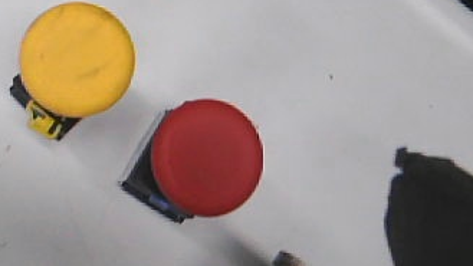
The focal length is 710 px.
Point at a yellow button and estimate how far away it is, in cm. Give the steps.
Pixel: (76, 48)
Edges: (20, 60), (134, 60)
Span in pixels = 134 - 20 = 114 px
True span ~ 3.8 cm
Distance = focal length * true span / span in pixels = 710 * 3.8 / 114 = 23.7 cm
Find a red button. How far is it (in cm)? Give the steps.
Pixel: (207, 148)
Edges: (207, 99), (207, 214)
Span in pixels = 214 - 99 = 115 px
True span ~ 3.8 cm
Distance = focal length * true span / span in pixels = 710 * 3.8 / 115 = 23.5 cm
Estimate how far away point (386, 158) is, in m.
0.333
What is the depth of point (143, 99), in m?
0.315
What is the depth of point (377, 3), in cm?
35.1
